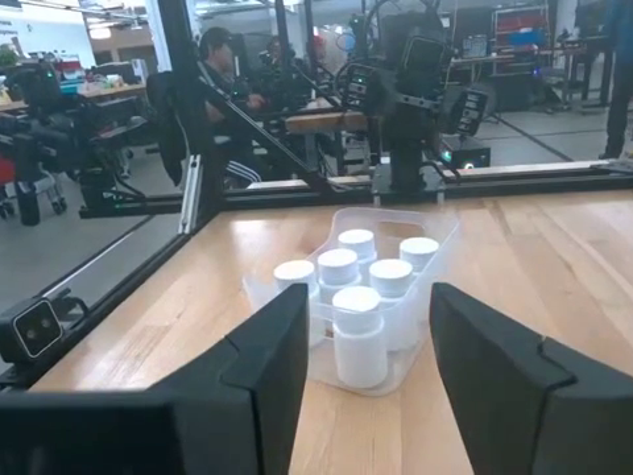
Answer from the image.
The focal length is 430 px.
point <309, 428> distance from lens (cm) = 31
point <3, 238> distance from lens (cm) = 371
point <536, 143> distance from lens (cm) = 429
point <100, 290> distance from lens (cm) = 59
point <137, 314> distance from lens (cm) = 49
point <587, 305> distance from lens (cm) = 40
